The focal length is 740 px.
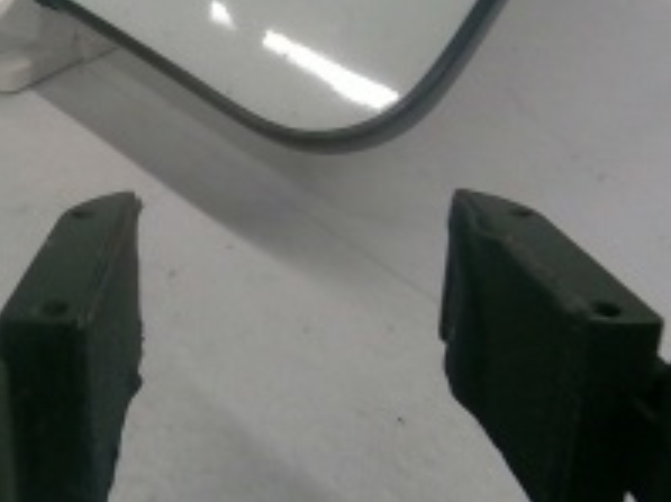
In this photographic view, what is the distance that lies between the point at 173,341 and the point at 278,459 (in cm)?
3.4

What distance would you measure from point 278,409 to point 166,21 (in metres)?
0.095

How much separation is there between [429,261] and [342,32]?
6.0 cm

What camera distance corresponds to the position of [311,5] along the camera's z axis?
163 mm

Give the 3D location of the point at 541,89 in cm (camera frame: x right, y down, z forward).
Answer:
(6.4, -5.2, 24.1)

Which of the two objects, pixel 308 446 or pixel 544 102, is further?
pixel 544 102

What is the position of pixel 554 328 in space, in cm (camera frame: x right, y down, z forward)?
(2.2, 0.8, 7.8)

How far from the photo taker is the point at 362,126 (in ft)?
0.517

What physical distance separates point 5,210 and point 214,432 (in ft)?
0.257

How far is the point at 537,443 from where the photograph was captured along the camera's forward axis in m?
0.082

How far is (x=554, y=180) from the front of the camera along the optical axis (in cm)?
21.4

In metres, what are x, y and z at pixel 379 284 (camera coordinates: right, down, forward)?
(0.010, 0.008, 0.179)

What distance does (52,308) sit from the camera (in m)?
0.071

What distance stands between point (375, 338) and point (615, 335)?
97 millimetres

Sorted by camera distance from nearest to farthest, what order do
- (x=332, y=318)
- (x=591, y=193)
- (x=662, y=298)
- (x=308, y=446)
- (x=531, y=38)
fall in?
(x=308, y=446)
(x=332, y=318)
(x=662, y=298)
(x=591, y=193)
(x=531, y=38)

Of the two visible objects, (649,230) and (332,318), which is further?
(649,230)

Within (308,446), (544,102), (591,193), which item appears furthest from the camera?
(544,102)

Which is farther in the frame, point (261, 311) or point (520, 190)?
point (520, 190)

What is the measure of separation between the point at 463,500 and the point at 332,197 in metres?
0.081

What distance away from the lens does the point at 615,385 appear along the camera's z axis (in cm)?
7.6

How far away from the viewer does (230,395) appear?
0.503 ft

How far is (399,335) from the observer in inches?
6.72

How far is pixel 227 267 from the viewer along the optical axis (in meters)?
0.174
